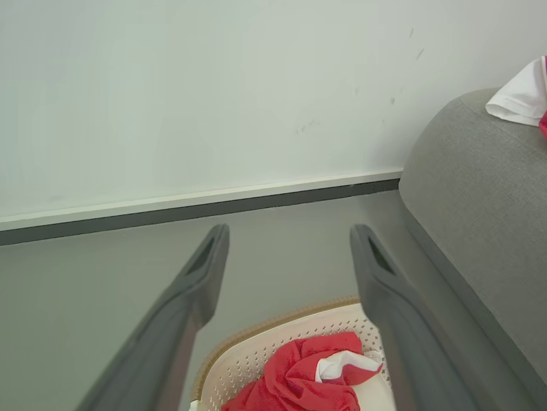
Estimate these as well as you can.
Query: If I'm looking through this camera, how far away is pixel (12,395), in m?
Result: Around 0.417 m.
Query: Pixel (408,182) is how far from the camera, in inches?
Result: Around 23.3 in.
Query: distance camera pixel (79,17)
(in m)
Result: Around 0.425 m.
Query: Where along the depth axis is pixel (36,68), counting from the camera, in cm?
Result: Around 44.6 cm.
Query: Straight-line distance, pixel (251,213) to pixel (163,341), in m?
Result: Around 0.649 m.
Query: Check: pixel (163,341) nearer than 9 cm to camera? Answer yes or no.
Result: Yes.
